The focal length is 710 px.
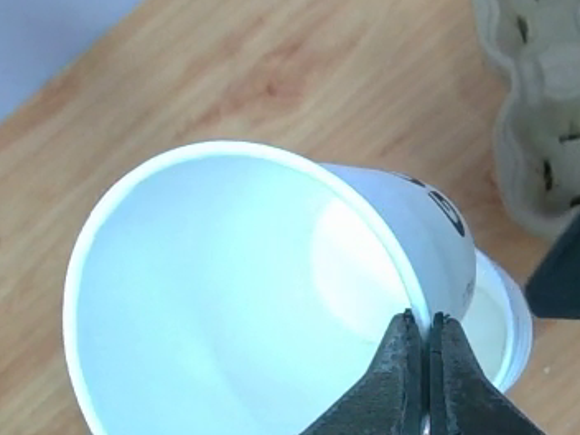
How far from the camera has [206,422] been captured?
7.13 inches

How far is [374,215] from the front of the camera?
13.7 centimetres

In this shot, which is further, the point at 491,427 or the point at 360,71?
the point at 360,71

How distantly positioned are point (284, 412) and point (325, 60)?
0.440 m

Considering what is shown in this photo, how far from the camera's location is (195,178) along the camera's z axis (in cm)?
16.5

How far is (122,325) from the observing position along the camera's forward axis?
6.87 inches

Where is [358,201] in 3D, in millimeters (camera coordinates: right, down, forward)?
(14, -3, 138)

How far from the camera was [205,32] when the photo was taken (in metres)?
0.641

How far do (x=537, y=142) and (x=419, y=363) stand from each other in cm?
38.3

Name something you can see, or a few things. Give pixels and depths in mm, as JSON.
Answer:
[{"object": "wooden table", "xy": [219, 40], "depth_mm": 634}, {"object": "pulp cup carrier", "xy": [556, 73], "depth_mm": 432}, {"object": "white paper cup", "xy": [219, 289], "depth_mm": 190}]

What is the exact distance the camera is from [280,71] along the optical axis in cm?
60.5

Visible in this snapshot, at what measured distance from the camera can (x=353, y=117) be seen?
571mm

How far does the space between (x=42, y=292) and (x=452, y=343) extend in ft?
1.897

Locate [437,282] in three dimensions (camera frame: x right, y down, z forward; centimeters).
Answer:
(3.2, 1.4, 15.0)

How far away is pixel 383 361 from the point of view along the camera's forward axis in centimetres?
11.1

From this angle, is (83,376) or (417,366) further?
(83,376)

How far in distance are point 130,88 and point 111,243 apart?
51.4 cm
